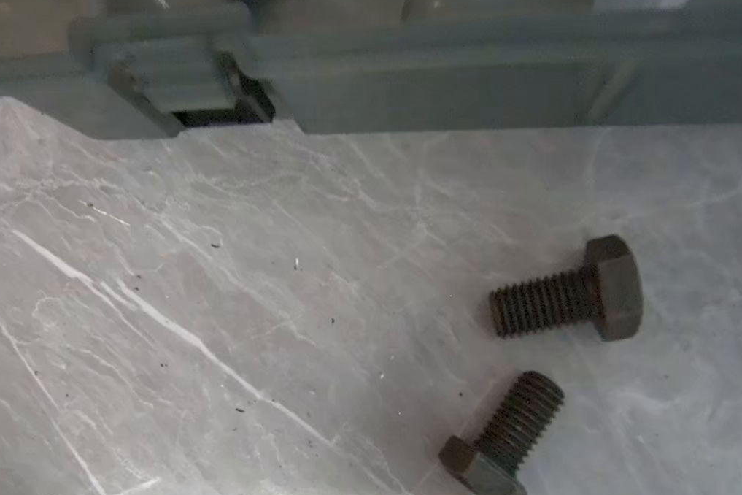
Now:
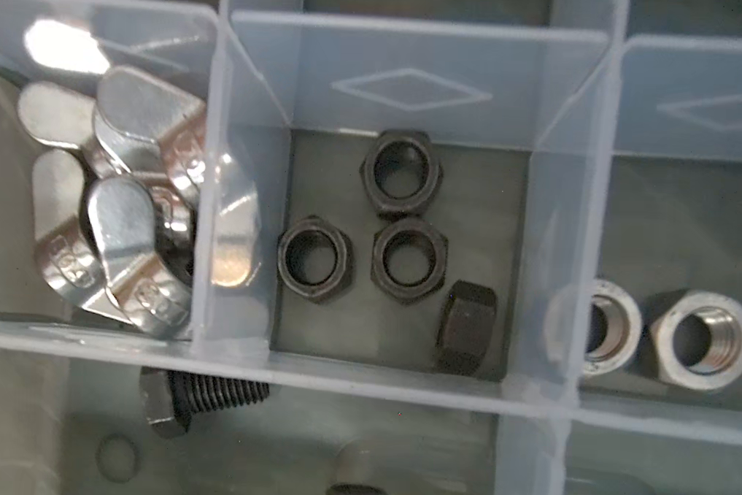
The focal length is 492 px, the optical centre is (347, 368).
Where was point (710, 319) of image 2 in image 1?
out of view
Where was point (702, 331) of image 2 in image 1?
out of view
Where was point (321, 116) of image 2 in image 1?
out of view
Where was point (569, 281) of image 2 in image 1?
out of view
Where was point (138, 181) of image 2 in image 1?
out of view
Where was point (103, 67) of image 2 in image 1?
out of view
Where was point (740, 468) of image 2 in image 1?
out of view
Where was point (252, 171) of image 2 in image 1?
out of view
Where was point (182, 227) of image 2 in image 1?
out of view
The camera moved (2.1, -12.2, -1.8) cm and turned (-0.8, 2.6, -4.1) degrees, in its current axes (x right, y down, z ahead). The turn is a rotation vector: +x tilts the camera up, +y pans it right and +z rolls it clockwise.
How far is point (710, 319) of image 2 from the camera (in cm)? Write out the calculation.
Same point in image 1: out of view, so can't triangulate
Estimated depth ≈ 13.2 cm
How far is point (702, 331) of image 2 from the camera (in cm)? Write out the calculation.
Same point in image 1: out of view, so can't triangulate
Estimated depth ≈ 13.6 cm
